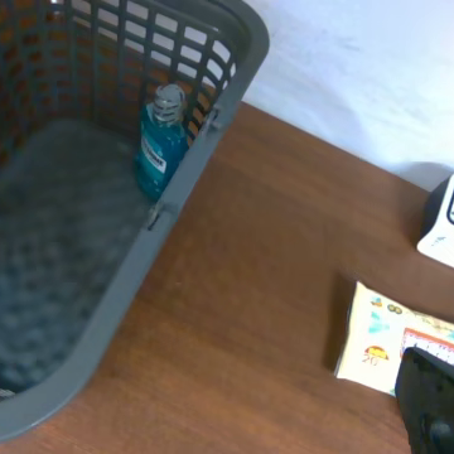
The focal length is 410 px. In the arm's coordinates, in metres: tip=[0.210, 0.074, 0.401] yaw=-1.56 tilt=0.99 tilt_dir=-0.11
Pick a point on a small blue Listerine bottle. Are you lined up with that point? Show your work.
Small blue Listerine bottle: at (163, 149)
Where the gripper would land if lowered vertically: (129, 441)
Offset right in the picture: about 0.006 m
Offset up in the picture: about 0.294 m
Picture right, in the arm's axes = (cos(yaw), sin(yaw)) = (cos(-1.56), sin(-1.56)) = (0.011, -1.000)
Picture up, in the arm's axes = (-sin(yaw), cos(yaw)) = (1.000, 0.011)
Move = offset right * picture right + offset up * picture up = 0.006 * (0.011, -1.000) + 0.294 * (1.000, 0.011) = (0.294, -0.003) m
Target = tip + move = (0.210, 0.074) + (0.294, -0.003) = (0.504, 0.071) m
Length of the move = sqrt(0.294^2 + (-0.003)^2) = 0.294 m
Lined up (within 0.02 m)? 0.294 >= 0.02, so no
